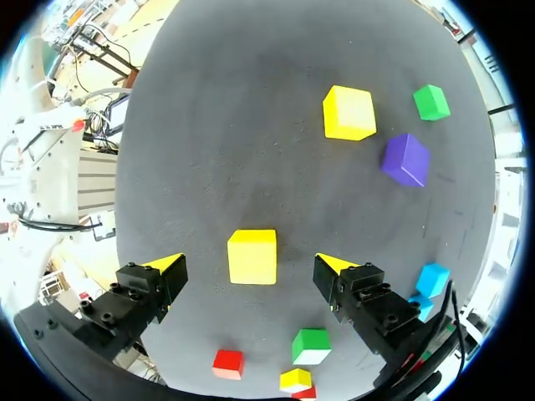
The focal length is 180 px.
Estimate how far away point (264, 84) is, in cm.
12.2
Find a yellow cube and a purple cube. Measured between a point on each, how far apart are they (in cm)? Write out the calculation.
Yellow cube: at (252, 256), depth ≈ 9.9 cm
Purple cube: at (406, 159), depth ≈ 8.6 cm
Gap in the image plane ≈ 12.0 cm
Depth gap = 9.9 - 8.6 = 1.3 cm
Distance = sqrt(gap in the image plane^2 + depth gap^2) = sqrt(12.0^2 + 1.3^2) = 12.1 cm
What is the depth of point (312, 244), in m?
0.126
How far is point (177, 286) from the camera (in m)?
0.087
